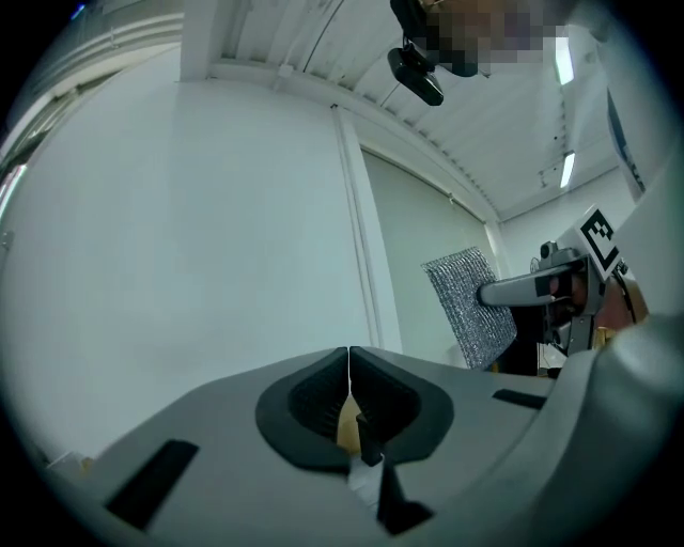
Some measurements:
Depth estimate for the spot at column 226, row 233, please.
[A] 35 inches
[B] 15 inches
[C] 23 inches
B
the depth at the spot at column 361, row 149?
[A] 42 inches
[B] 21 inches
A
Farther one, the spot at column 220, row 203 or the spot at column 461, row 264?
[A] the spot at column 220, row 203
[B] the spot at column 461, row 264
A
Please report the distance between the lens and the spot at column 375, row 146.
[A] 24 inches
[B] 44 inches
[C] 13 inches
B
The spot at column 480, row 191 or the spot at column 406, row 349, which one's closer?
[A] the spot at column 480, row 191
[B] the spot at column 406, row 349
B
